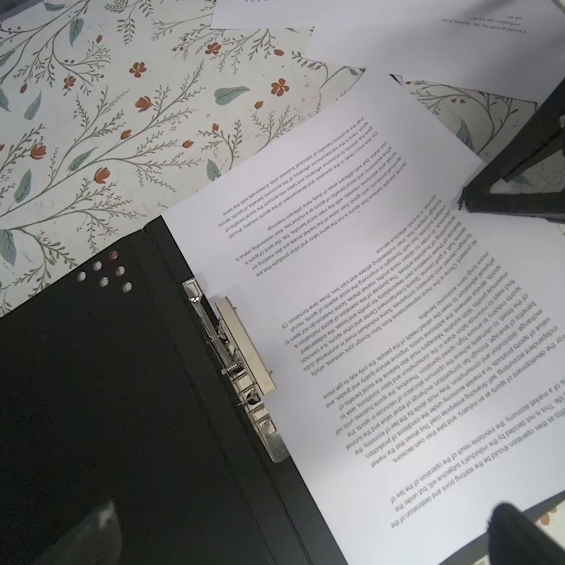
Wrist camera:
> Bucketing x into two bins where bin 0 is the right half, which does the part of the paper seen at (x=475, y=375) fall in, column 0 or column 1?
column 0
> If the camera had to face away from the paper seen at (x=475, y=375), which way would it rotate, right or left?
left
